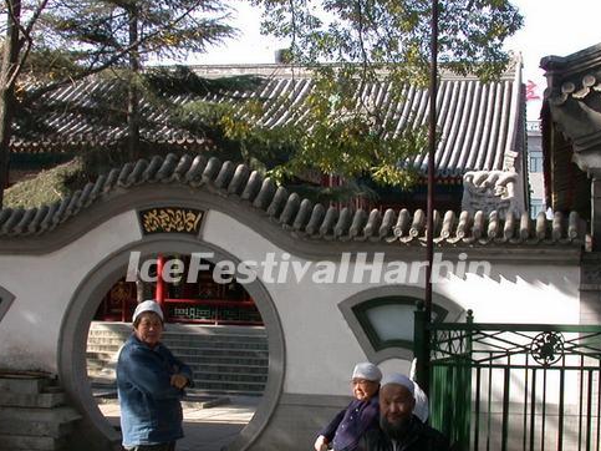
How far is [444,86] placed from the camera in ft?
83.3

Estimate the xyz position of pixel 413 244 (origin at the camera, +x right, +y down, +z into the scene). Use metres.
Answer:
(1.02, 0.17, 9.57)

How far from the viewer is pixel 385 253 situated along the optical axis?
31.8 ft

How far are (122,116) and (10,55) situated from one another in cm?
422

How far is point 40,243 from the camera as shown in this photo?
10.4m

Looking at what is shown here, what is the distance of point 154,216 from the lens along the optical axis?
9.99m

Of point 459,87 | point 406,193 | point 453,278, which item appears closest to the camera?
point 453,278

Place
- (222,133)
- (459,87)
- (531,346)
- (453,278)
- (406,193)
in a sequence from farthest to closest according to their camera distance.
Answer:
(459,87) → (406,193) → (222,133) → (453,278) → (531,346)

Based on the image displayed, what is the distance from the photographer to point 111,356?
772 inches

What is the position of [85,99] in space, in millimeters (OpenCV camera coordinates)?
(-3423, -2006, 17054)

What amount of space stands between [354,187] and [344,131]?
590 cm

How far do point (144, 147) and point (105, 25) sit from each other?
2.29m

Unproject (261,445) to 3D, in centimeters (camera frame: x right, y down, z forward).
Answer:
(-36, 204, 981)

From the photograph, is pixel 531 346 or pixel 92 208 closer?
pixel 531 346

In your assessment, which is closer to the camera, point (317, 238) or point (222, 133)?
point (317, 238)

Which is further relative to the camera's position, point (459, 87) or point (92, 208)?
point (459, 87)

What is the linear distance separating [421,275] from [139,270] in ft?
12.2

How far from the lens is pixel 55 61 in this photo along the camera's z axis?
1434 cm

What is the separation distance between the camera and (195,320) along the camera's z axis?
2113cm

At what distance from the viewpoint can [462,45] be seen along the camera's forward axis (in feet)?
33.5

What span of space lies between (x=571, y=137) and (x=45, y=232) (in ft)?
16.8

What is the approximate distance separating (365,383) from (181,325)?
14.3 metres

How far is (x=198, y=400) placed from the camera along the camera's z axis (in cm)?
1675
